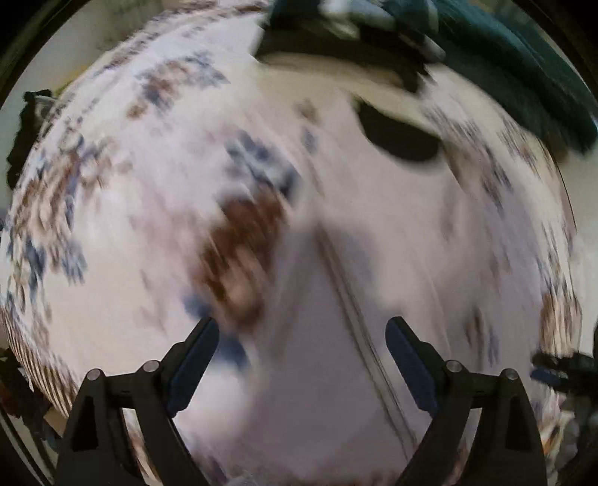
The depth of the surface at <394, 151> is 10.8 inches.
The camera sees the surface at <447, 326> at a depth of 8.6 inches.
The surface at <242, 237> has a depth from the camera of 9.0 inches.
